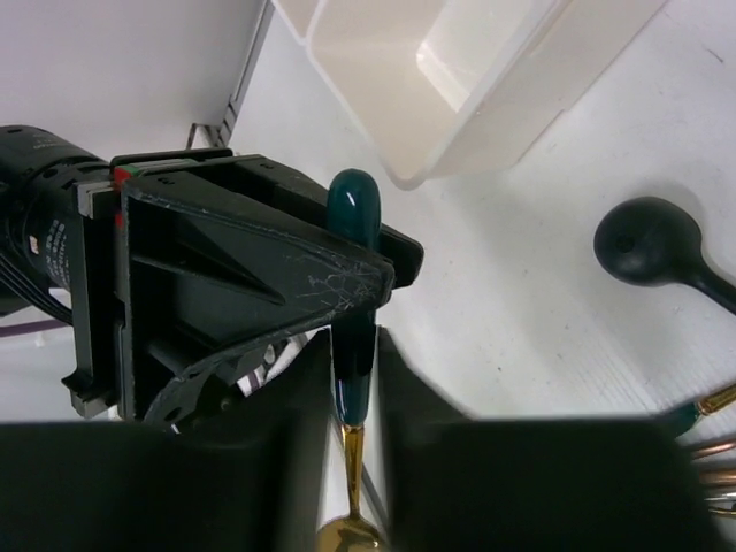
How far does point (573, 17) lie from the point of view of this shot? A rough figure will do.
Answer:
approx. 20 centimeters
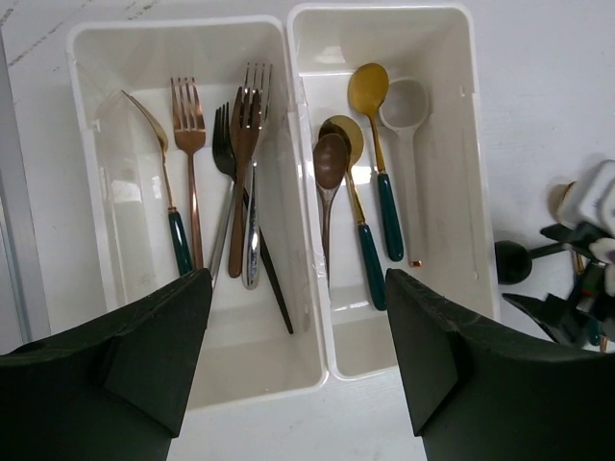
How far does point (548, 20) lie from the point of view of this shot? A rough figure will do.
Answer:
approx. 39 centimeters
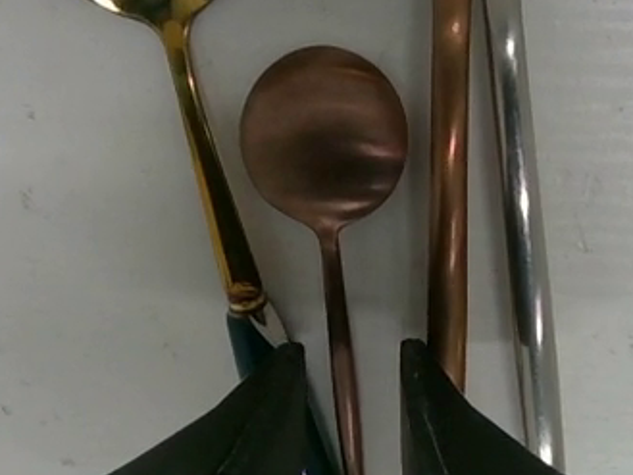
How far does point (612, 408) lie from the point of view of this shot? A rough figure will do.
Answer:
approx. 15 centimeters
